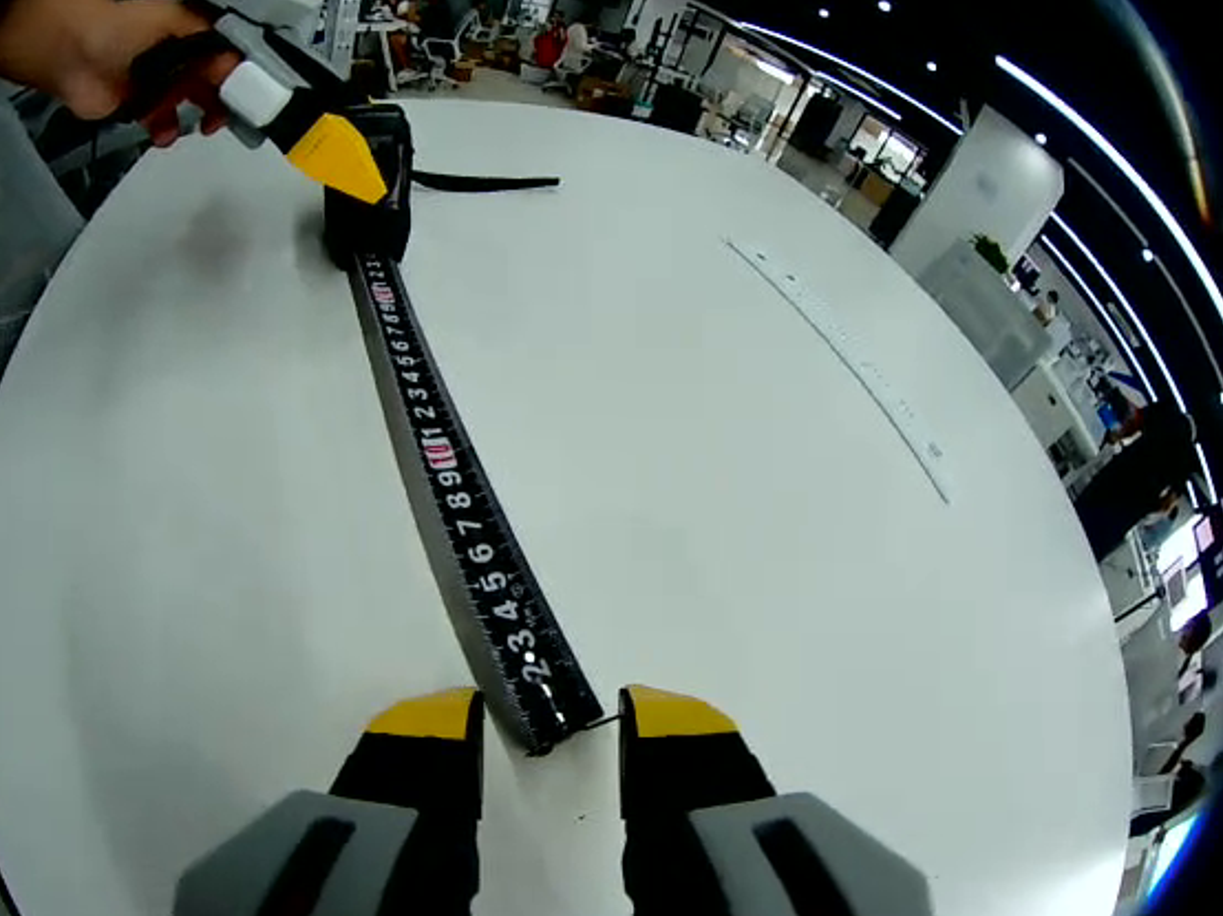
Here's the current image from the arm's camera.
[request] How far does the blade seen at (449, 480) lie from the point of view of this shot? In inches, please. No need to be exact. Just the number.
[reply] 6
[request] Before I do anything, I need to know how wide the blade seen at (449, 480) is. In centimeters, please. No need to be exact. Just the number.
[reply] 3
